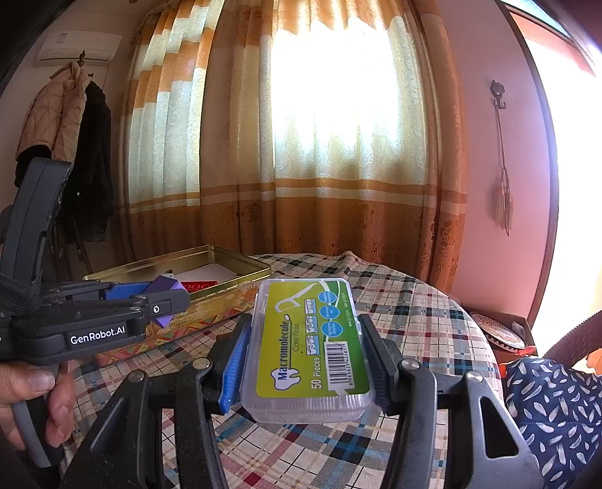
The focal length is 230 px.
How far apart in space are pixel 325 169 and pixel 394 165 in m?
0.230

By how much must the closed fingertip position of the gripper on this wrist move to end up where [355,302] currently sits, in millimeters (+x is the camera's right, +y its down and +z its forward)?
(75, 27, 202)

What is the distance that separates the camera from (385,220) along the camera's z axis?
2.287ft

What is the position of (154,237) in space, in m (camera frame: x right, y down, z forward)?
(-0.893, -0.129, 1.167)

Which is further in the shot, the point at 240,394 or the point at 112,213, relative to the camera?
the point at 112,213

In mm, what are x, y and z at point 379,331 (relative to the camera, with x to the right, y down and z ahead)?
(90, 86, 257)

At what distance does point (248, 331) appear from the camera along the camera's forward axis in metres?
0.098

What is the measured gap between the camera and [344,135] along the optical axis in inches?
26.77

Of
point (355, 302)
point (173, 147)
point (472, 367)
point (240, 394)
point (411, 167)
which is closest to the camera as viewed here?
point (240, 394)

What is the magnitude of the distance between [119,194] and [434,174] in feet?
5.811

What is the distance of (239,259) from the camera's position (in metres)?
0.404

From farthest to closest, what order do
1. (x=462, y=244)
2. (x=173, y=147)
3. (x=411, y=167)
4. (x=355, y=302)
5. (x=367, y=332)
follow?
(x=173, y=147)
(x=462, y=244)
(x=411, y=167)
(x=355, y=302)
(x=367, y=332)

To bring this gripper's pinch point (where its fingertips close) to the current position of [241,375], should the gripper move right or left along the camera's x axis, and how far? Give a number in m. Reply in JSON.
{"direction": "left", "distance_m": 0.026}

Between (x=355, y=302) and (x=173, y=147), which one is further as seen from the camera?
(x=173, y=147)

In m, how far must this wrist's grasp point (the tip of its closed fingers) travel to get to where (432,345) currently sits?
0.170

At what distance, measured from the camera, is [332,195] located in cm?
71.4

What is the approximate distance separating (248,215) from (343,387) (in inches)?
33.58

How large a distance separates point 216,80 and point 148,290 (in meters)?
0.923

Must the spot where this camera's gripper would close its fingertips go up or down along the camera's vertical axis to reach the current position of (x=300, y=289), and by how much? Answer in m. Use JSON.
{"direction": "up", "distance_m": 0.021}

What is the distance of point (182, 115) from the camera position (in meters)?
0.893

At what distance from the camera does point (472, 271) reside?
2.224 ft

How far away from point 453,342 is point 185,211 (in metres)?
1.116

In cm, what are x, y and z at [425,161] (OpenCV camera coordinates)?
(34.7, -27.8, 55.1)

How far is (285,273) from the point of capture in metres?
0.447

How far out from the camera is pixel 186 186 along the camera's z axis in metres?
0.936

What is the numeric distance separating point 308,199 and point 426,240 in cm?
40.5

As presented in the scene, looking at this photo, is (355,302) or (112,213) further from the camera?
(112,213)
